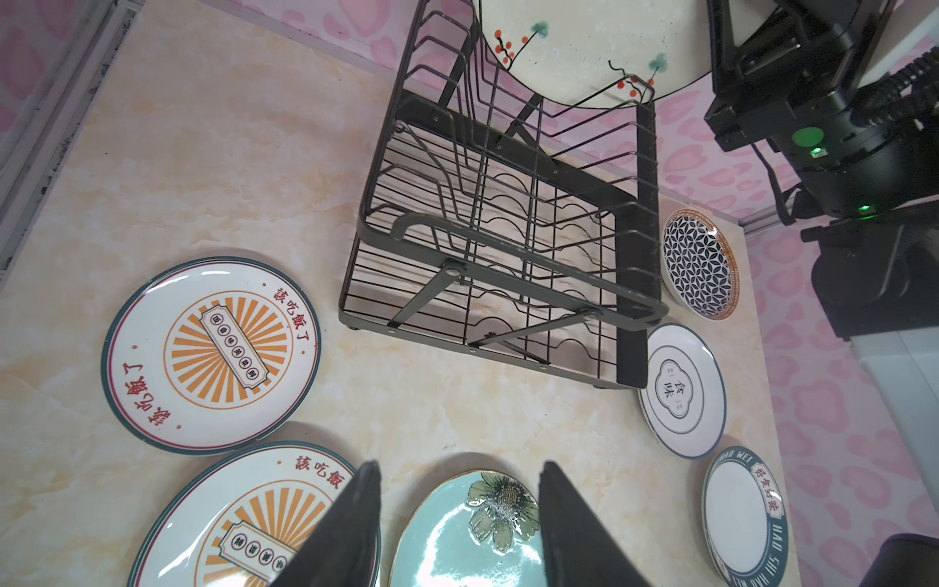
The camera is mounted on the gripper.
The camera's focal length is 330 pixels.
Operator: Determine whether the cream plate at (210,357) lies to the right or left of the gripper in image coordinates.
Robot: Left
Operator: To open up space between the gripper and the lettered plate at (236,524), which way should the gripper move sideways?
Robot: Right
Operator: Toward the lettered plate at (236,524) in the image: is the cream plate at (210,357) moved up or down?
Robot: Down
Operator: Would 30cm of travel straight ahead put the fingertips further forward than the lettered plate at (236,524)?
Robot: Yes
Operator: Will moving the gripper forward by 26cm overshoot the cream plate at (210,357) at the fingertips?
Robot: Yes
